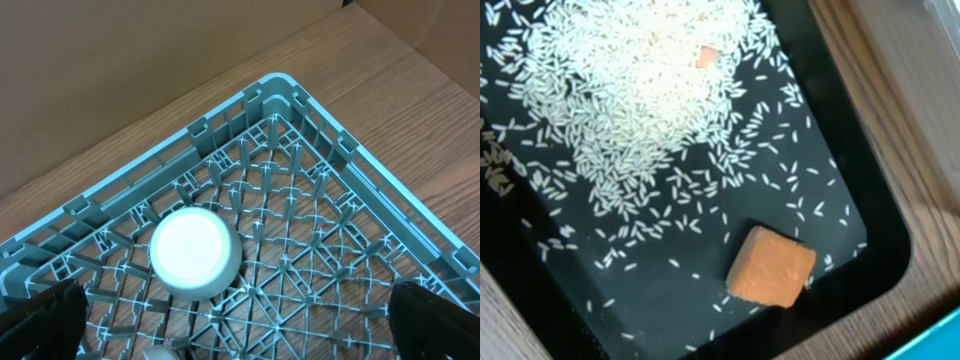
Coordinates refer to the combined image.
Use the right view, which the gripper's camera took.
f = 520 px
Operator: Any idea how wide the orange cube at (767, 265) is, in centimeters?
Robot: approximately 4 cm
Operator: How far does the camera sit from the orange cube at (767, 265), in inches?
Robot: approximately 11 in
